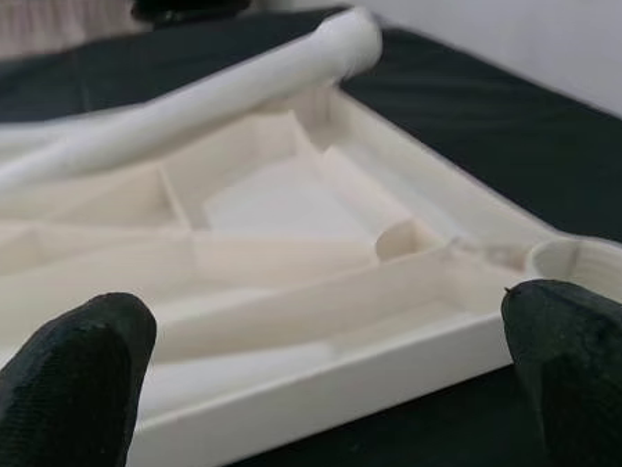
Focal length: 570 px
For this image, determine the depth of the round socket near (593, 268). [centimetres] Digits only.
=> 23.3
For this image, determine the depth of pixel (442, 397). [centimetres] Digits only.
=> 23.4
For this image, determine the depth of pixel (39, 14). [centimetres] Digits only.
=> 133.4
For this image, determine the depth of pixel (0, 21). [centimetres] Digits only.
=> 131.7
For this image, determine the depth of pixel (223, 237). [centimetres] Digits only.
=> 28.9
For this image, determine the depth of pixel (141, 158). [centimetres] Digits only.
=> 39.0
